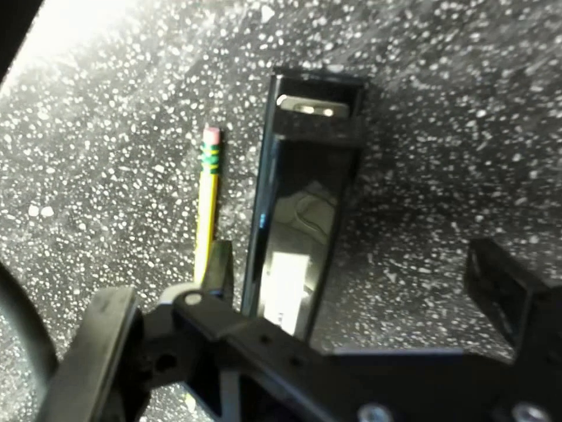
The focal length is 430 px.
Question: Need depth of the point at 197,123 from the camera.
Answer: 17.9 cm

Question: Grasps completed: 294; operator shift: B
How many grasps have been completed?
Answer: 294 grasps have been completed.

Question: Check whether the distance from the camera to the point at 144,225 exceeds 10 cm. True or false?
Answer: true

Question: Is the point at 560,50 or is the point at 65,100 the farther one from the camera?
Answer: the point at 65,100

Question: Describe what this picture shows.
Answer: A robot gripper is above a dark surface where a black stapler lies beside a yellow item with a pink end.

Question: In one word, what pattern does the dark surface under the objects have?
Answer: Speckled

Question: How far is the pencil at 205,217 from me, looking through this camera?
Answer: 19.4 cm

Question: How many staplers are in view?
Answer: There is one stapler.

